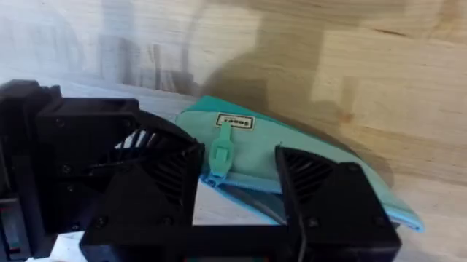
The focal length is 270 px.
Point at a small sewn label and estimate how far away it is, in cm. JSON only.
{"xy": [233, 121], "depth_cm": 23.6}
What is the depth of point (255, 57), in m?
0.257
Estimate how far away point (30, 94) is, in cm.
14.8
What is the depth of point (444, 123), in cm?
26.2
